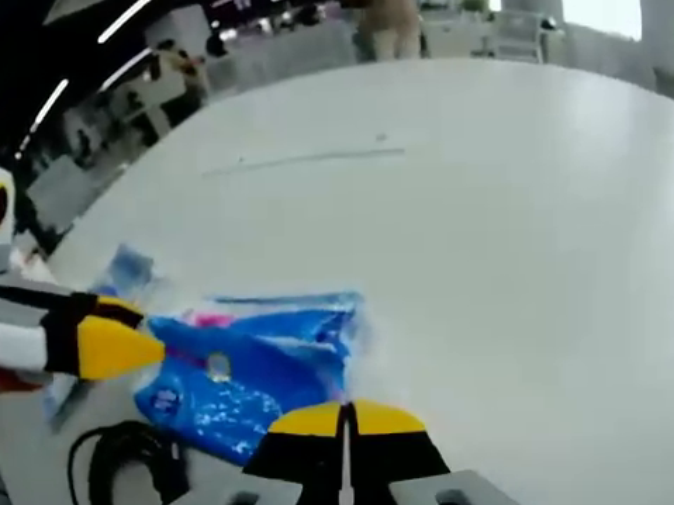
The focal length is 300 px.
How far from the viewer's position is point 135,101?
2776 millimetres

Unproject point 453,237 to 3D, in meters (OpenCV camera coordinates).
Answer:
(0.083, -0.012, 0.202)

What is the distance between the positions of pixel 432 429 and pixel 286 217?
0.210 metres

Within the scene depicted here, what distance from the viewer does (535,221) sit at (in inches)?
7.59

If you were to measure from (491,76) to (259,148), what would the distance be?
1.638ft

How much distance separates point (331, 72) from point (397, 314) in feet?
2.721

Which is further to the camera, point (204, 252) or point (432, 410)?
point (204, 252)

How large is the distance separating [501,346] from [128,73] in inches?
175.46

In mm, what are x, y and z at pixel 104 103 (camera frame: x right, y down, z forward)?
(-3041, -2031, 2668)

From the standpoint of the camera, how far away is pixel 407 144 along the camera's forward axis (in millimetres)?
318

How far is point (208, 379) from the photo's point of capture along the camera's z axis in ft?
0.496

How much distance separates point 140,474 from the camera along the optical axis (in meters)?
0.120

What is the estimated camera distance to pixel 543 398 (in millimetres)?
110

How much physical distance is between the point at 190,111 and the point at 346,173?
3.511m

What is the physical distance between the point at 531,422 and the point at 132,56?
187.10 inches

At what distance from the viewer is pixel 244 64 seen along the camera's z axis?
234.5cm

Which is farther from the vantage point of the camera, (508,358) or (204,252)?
(204,252)

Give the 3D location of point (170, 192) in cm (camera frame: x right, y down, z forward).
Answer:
(-25.8, -9.8, 40.9)

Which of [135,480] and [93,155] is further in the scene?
[93,155]

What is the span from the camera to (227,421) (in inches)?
5.34

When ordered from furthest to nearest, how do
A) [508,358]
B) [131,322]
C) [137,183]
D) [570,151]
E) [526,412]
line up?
[137,183]
[570,151]
[131,322]
[508,358]
[526,412]

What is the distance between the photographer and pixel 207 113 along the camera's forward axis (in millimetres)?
839

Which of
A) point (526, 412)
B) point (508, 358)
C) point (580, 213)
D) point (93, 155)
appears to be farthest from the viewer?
point (93, 155)
